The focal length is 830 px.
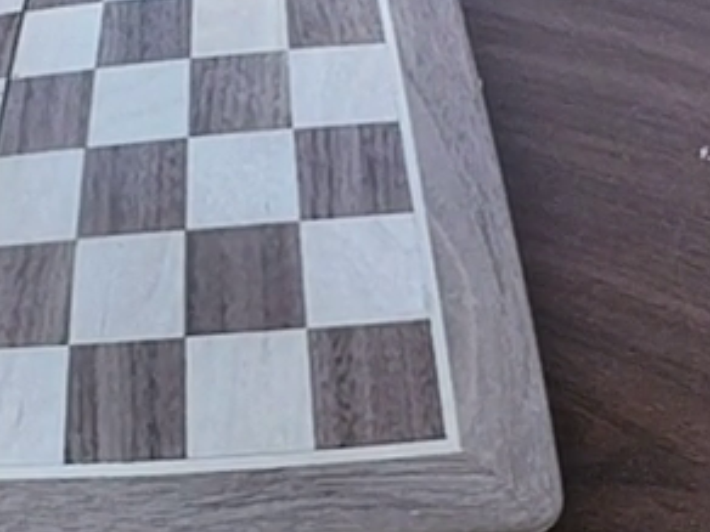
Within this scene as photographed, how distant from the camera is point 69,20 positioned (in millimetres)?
250

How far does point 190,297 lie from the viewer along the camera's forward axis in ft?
0.663

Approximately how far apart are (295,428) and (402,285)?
0.148 ft

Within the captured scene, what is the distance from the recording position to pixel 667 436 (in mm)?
210

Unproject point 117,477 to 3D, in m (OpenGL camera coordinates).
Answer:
(-0.054, -0.049, -0.180)

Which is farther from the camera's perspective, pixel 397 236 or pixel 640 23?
pixel 640 23

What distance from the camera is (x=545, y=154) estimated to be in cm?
25.5

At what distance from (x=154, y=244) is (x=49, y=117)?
5.8cm

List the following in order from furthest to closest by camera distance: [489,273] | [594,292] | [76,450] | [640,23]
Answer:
[640,23] > [594,292] > [489,273] > [76,450]

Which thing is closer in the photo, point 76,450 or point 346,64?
point 76,450

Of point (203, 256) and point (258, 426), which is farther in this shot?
point (203, 256)

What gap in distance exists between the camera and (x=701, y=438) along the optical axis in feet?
0.689

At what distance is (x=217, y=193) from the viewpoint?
0.217 metres

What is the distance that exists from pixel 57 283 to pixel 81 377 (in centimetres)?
2.8

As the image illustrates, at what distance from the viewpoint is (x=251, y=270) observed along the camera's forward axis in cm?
20.6

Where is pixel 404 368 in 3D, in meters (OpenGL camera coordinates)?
(0.012, -0.024, -0.194)

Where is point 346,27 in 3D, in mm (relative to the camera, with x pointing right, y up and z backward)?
(-2, 73, -247)

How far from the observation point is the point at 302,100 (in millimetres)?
233

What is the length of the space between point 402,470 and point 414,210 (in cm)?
6.9

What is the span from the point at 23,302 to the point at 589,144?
0.581ft

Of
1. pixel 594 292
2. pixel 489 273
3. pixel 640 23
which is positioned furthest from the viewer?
pixel 640 23

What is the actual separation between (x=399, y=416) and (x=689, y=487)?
0.084 meters

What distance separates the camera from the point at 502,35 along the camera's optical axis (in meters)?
0.279
